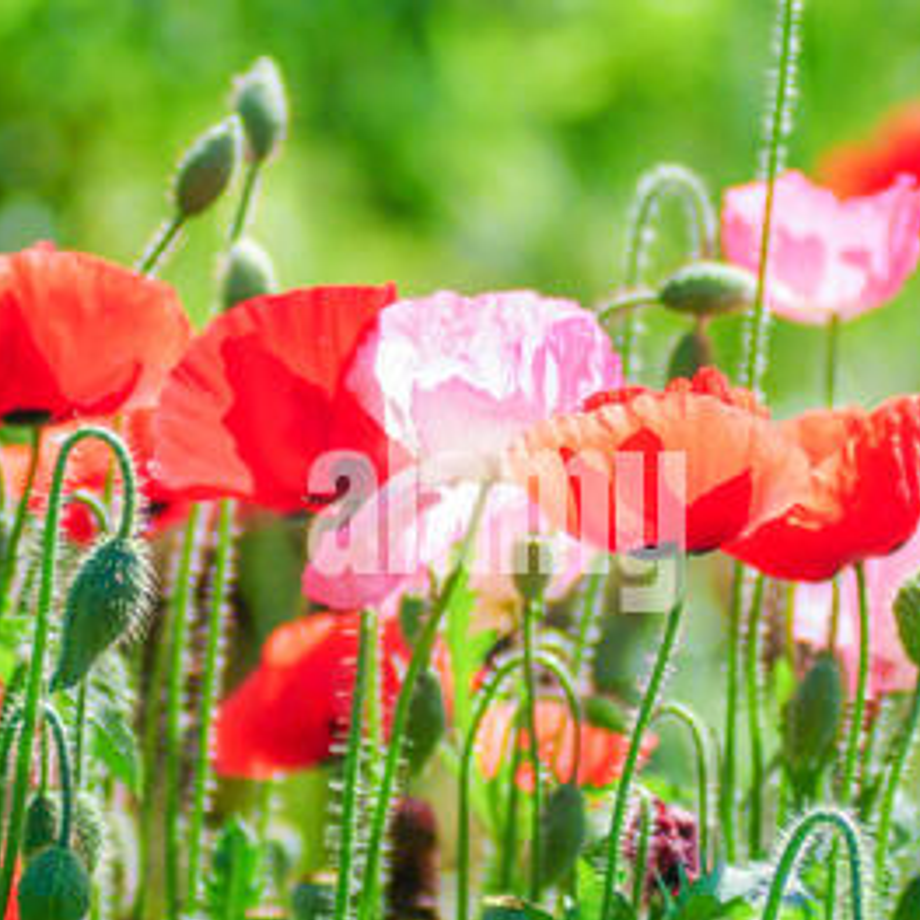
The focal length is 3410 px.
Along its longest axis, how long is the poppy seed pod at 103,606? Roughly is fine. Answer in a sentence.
At its longest, the poppy seed pod at 103,606 measures roughly 3 centimetres.
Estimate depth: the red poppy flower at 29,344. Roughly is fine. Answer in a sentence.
The camera sees the red poppy flower at 29,344 at a depth of 64 centimetres.
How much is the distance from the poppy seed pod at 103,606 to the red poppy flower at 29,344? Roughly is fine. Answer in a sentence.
The estimated distance from the red poppy flower at 29,344 to the poppy seed pod at 103,606 is 6 centimetres.
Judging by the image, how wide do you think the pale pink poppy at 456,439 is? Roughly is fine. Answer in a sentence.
The physical width of the pale pink poppy at 456,439 comes out to 7 centimetres.
